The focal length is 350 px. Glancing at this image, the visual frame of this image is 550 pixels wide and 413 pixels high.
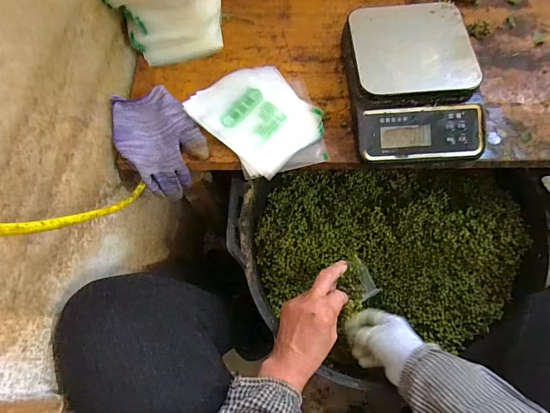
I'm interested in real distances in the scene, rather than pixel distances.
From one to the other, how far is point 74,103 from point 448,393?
0.49m

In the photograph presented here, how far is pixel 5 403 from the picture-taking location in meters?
0.26

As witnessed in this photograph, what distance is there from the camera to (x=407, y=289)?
0.55 metres

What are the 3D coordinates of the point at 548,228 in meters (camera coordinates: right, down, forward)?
(0.397, 0.032, 0.499)

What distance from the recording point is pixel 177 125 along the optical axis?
0.46 metres

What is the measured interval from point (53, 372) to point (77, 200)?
171 millimetres

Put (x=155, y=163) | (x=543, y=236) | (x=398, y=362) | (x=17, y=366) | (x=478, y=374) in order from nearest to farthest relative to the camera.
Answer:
(x=17, y=366), (x=478, y=374), (x=398, y=362), (x=155, y=163), (x=543, y=236)

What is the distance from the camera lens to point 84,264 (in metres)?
0.40

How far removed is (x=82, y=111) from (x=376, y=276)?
464 millimetres

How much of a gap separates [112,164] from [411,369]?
0.44 m

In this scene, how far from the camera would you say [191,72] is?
0.52 m

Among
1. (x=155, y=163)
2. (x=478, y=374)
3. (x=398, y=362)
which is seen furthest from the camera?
(x=155, y=163)

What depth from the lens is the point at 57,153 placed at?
36.3 cm

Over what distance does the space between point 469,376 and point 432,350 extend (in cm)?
4.2

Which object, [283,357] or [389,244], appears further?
[389,244]

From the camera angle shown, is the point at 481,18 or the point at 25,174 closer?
the point at 25,174

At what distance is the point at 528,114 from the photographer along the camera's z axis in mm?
452

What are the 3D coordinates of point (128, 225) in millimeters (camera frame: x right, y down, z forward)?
(-196, 26, 484)

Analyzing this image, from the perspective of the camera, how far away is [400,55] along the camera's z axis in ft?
1.44

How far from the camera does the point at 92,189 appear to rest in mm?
417

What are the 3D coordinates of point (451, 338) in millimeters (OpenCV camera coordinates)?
(262, 196, 505)

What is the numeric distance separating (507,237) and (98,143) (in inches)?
23.02
